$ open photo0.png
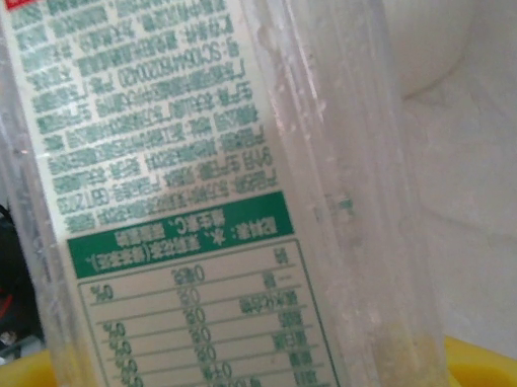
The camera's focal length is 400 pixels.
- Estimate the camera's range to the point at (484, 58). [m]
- 0.455 meters.
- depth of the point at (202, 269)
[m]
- 0.060 meters.
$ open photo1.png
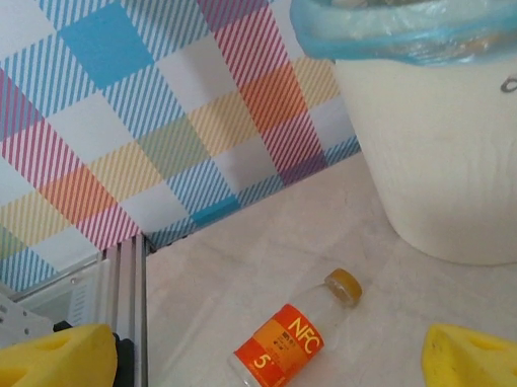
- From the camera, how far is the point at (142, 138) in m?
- 0.608 meters.
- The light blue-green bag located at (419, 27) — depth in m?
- 0.247 meters.
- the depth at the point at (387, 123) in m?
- 0.331 meters.
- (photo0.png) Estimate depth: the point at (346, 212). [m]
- 0.060 meters.
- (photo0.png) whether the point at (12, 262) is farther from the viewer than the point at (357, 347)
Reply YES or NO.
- YES.
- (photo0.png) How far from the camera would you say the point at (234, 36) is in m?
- 0.055 meters.
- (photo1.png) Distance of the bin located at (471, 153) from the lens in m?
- 0.310 meters.
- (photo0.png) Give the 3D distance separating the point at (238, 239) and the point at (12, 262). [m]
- 0.458 meters.
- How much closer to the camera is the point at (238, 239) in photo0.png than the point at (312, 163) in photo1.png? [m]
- 0.649 meters.
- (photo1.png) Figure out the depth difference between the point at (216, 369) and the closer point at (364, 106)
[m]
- 0.116 meters.
